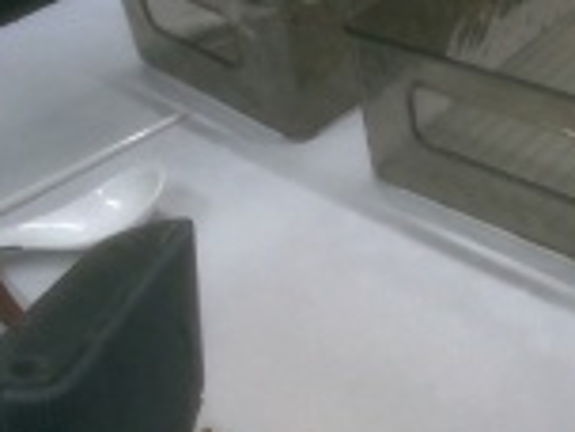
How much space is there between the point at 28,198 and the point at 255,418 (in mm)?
190

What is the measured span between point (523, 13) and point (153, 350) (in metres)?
0.381

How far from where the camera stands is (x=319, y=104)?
0.408 metres

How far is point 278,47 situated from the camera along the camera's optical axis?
1.252 feet

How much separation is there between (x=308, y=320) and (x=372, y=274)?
0.033 m

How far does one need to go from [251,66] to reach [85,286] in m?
0.329

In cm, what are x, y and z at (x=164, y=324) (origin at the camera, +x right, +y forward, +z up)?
(-1.3, 9.1, -1.2)

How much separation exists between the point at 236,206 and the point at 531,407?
0.170 meters

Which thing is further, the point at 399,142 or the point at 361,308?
the point at 399,142

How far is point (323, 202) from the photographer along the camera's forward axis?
372 millimetres

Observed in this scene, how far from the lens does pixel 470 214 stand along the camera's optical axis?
34.1cm

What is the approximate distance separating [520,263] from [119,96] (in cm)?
26.2

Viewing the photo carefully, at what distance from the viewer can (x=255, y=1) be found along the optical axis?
0.371 m

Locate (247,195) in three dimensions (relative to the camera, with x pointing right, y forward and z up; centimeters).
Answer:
(-1.7, 38.8, 1.0)

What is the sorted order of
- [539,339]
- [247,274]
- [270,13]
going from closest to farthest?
1. [539,339]
2. [247,274]
3. [270,13]

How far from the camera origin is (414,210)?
35.4cm

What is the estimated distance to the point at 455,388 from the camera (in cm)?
27.9

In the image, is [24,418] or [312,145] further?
[312,145]

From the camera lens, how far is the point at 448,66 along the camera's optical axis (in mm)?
299

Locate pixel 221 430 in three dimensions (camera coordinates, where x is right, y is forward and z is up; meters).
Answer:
(-0.021, 0.288, -0.073)

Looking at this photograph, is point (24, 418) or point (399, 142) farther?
point (399, 142)

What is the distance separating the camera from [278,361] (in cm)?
30.6

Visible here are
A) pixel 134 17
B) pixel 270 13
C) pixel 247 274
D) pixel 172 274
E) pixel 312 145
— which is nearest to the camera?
pixel 172 274
